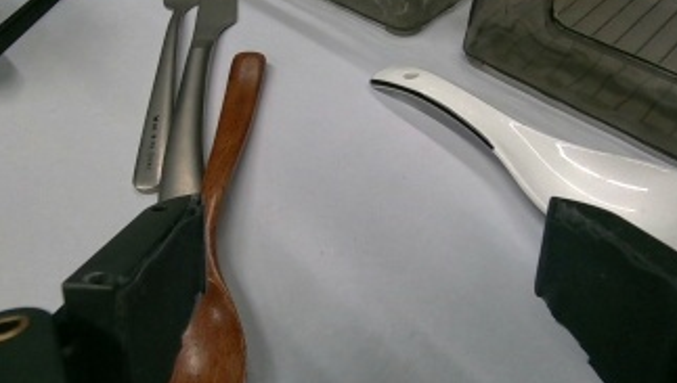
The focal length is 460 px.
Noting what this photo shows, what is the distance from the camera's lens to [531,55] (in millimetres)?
183

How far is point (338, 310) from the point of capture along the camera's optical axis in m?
0.137

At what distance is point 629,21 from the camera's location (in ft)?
0.636

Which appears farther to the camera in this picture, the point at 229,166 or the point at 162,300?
the point at 229,166

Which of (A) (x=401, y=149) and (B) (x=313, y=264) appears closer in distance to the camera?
(B) (x=313, y=264)

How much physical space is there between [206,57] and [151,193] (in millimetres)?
79

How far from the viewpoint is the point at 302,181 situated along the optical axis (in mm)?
169

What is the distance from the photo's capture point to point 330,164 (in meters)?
0.174

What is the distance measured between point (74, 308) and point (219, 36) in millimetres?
196

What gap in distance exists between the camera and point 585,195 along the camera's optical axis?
0.491 ft

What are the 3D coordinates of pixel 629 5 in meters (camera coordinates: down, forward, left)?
(-0.081, 0.199, -0.126)

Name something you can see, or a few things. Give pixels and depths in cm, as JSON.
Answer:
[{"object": "white ceramic soup spoon", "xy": [594, 176], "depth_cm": 15.1}, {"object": "reddish-brown wooden spoon", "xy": [214, 338], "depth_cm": 12.2}]

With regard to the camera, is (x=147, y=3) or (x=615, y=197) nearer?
(x=615, y=197)

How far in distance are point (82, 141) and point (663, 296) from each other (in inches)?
7.84

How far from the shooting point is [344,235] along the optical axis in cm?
15.4

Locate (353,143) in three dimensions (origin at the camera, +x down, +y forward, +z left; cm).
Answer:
(-1.9, 18.0, -0.6)

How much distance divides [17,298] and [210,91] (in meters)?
0.110

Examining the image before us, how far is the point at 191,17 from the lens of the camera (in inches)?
9.53
